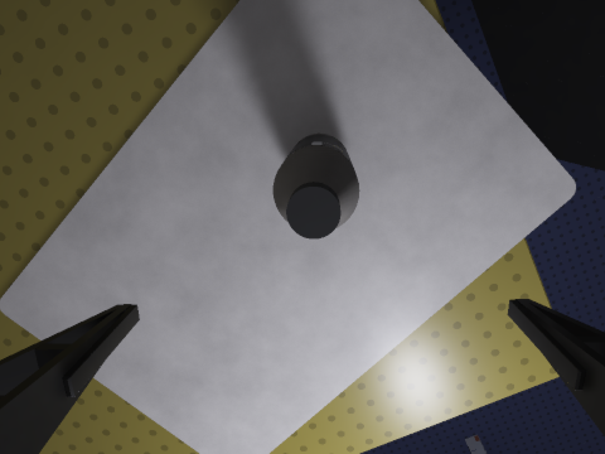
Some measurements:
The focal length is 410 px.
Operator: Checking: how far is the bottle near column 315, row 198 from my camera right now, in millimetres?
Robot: Somewhere near 220 millimetres.
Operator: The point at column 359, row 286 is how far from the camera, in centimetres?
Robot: 43.2 centimetres, roughly.
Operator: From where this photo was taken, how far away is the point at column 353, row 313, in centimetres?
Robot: That's 44.2 centimetres.
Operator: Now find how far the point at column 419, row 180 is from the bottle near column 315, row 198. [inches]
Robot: Approximately 8.2 inches.
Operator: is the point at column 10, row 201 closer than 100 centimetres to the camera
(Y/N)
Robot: Y
